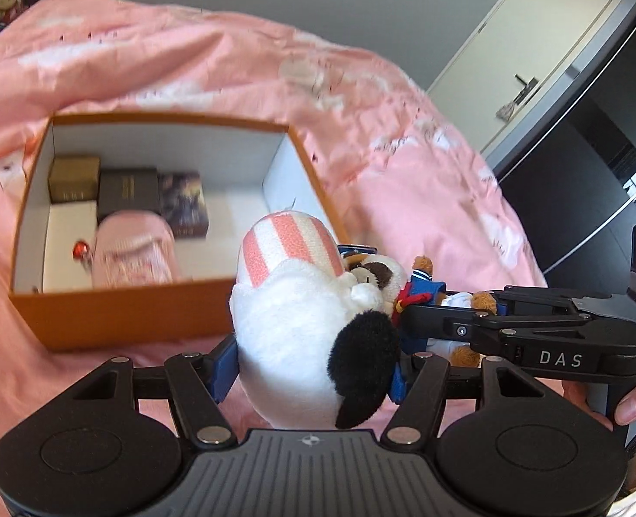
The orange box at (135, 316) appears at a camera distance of 21 cm.
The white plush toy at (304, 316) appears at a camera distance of 12 cm.
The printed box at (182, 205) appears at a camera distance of 34 cm.
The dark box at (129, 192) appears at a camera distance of 30 cm.
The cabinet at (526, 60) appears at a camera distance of 150 cm.
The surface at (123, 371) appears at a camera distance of 8 cm.
